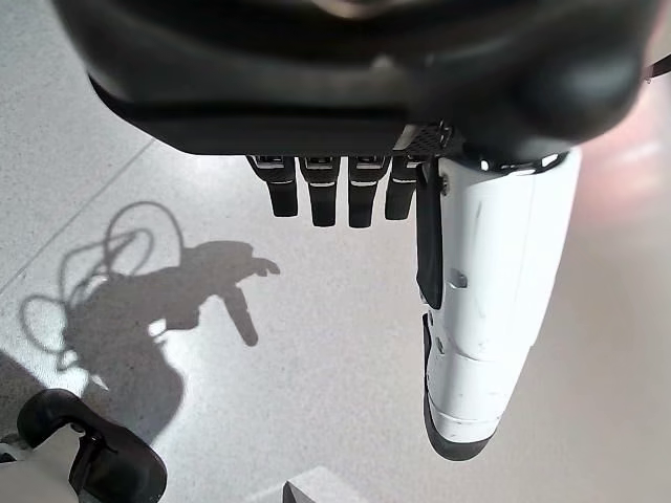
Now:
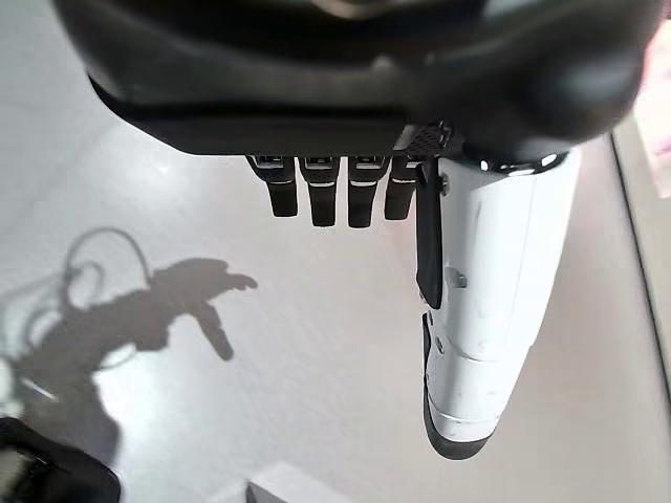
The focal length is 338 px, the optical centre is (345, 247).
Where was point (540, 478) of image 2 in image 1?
out of view
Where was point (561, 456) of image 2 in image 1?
out of view
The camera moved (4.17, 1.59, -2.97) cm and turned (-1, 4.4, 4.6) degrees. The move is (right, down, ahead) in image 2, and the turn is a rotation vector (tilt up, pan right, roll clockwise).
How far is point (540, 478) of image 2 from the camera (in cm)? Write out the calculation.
Same point in image 1: out of view, so can't triangulate
Depth ≈ 77.1 cm
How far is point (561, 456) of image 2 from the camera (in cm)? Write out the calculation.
Same point in image 1: out of view, so can't triangulate
Depth ≈ 82.8 cm
